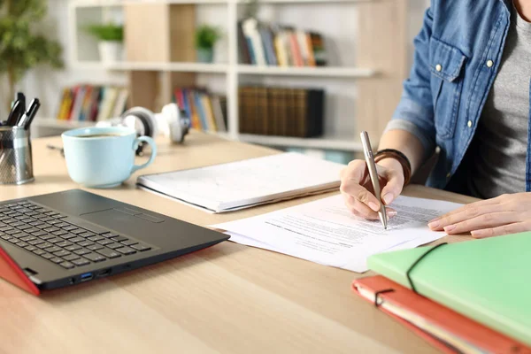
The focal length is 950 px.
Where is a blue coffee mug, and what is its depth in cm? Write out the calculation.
Pixel: (103, 155)
Edges: (65, 157), (156, 151)
Apparent size = √((156 − 65)² + (157 − 151)²) = 91 px
Actual size ≈ 12.9 cm
Depth = focal length × actual size ÷ apparent size = 950 × 12.9 ÷ 91 = 134.7 cm
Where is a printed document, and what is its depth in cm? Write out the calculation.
Pixel: (338, 230)
Edges: (212, 227), (460, 205)
Apparent size = √((460 − 212)² + (227 − 205)²) = 249 px
Actual size ≈ 29.9 cm
Depth = focal length × actual size ÷ apparent size = 950 × 29.9 ÷ 249 = 114.1 cm
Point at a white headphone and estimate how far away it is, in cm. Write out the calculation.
Pixel: (154, 122)
Edges: (98, 122), (189, 124)
Apparent size = √((189 − 98)² + (124 − 122)²) = 91 px
Actual size ≈ 15.9 cm
Depth = focal length × actual size ÷ apparent size = 950 × 15.9 ÷ 91 = 166.0 cm
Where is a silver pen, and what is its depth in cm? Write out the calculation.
Pixel: (373, 175)
Edges: (363, 131), (386, 229)
Apparent size = √((386 − 363)² + (229 − 131)²) = 101 px
Actual size ≈ 12.9 cm
Depth = focal length × actual size ÷ apparent size = 950 × 12.9 ÷ 101 = 121.3 cm
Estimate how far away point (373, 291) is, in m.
0.969
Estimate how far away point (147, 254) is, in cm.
104.9
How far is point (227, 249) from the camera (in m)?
1.107
